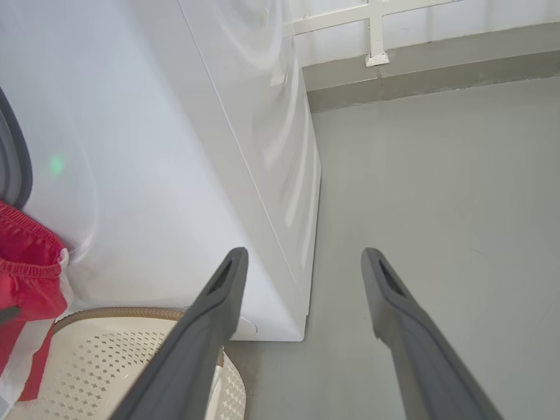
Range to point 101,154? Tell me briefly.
0.202 m or so.
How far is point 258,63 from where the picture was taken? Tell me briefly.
Point 258,63 sits about 0.298 m away.
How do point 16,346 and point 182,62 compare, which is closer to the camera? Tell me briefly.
Point 182,62 is closer.
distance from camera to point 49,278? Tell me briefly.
Depth: 0.305 m.
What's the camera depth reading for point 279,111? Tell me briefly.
0.361 m from the camera.
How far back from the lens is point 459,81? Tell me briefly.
Point 459,81 sits about 0.792 m away.
